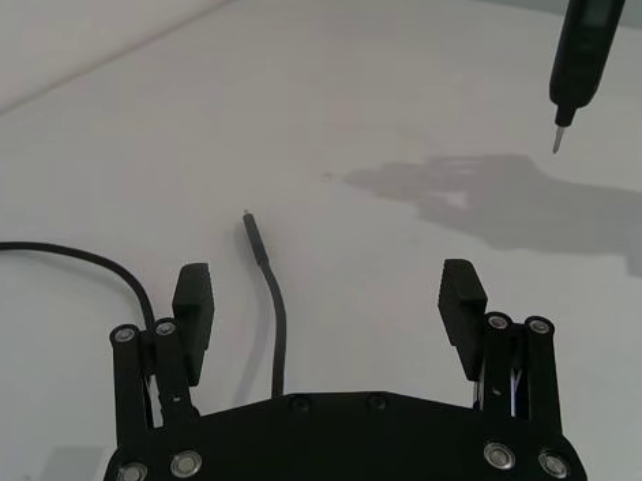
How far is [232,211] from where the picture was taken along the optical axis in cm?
33.8

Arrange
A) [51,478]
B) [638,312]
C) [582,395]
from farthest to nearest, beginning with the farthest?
[638,312]
[582,395]
[51,478]

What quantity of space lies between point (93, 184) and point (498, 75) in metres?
0.36

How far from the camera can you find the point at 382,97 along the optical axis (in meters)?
0.45

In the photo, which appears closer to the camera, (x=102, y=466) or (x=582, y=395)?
(x=102, y=466)

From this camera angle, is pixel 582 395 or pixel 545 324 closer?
pixel 545 324

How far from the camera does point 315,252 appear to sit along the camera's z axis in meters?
0.31

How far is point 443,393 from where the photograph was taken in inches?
9.56

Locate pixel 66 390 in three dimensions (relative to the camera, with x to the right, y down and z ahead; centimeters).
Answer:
(-11.6, 6.8, 24.1)

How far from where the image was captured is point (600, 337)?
0.873 ft

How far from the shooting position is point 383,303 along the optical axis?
0.28 meters

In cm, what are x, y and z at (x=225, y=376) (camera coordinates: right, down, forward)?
(-4.4, 6.3, 24.8)

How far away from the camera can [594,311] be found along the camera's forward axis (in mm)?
279

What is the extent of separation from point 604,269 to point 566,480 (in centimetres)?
23.5

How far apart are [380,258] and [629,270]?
0.452 feet

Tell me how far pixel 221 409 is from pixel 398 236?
0.479ft

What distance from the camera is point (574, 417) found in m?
0.23

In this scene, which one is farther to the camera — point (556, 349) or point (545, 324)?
point (556, 349)

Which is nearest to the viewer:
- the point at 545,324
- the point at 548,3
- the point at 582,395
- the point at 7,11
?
the point at 545,324

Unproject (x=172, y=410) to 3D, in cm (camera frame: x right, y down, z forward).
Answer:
(-3.5, 4.0, 12.5)

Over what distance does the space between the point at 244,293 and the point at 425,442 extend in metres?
0.19

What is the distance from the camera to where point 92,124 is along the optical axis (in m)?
0.42

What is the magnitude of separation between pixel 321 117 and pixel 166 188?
0.14 meters
